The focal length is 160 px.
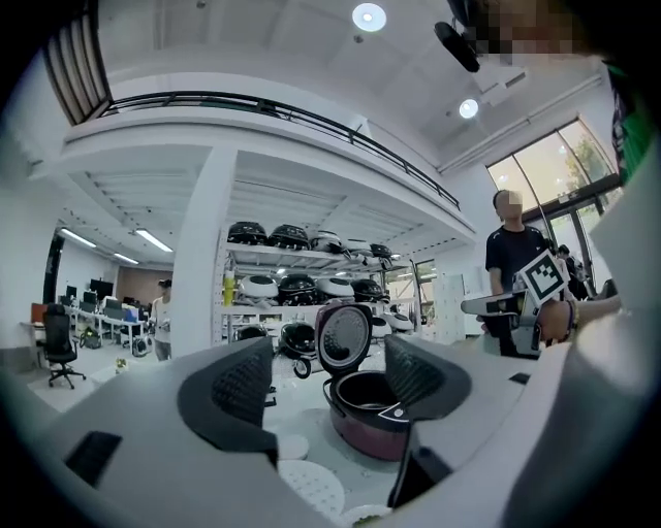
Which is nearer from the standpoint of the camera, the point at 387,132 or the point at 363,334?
the point at 363,334

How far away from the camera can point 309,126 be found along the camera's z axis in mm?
1777

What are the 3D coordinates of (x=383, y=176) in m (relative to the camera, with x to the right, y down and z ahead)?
(0.677, -1.099, 1.772)

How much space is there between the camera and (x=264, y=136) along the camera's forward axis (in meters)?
1.122

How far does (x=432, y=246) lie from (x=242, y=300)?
5.589m

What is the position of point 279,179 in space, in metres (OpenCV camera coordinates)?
(-0.624, -1.033, 1.742)

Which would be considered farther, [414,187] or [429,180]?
[429,180]

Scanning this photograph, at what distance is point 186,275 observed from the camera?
720 mm

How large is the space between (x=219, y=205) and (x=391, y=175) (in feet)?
6.299

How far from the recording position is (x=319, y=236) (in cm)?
136.1

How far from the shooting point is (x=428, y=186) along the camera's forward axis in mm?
3030

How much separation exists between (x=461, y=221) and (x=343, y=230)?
2.797 m

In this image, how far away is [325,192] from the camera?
2.056 metres

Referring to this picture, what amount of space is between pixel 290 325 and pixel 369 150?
9.302ft

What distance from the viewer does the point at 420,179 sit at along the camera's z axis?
2.883 metres

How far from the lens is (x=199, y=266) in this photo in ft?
2.518

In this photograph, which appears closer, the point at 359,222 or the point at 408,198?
the point at 408,198
